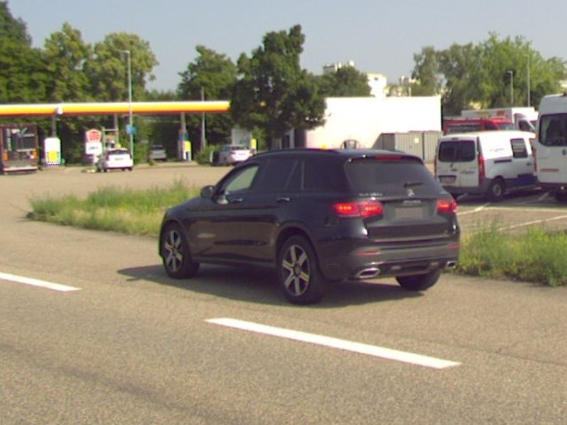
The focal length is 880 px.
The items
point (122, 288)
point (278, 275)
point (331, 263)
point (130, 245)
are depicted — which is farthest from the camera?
point (130, 245)

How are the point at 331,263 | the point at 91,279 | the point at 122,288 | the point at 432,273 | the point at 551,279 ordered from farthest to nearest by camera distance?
1. the point at 91,279
2. the point at 122,288
3. the point at 551,279
4. the point at 331,263
5. the point at 432,273

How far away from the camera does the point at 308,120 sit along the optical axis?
204ft

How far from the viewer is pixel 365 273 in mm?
8486

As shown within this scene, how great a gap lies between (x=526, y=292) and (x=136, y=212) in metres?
15.9

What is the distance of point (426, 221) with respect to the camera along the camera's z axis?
8.27 metres

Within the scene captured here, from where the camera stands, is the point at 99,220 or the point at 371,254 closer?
the point at 371,254

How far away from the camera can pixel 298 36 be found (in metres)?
63.1

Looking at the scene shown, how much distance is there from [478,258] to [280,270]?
7.74 ft

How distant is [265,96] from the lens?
210 ft

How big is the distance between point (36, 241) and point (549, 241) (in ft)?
38.7

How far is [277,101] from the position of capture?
63981 mm

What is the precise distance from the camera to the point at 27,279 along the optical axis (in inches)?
501

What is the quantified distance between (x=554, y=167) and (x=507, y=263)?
1200 centimetres

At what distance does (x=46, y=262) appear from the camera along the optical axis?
49.4ft

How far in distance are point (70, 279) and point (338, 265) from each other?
201 inches

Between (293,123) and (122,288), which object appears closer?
(122,288)

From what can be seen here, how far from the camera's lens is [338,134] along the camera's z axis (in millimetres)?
68037

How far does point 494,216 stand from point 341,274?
5.35ft

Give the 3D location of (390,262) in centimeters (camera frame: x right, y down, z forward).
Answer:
(104, 47, 835)

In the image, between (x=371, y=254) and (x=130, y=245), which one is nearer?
(x=371, y=254)

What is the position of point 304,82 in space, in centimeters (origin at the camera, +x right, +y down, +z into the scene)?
(166, -922, 6435)

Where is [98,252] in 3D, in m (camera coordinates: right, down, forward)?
(-3.22, 0.67, 16.61)
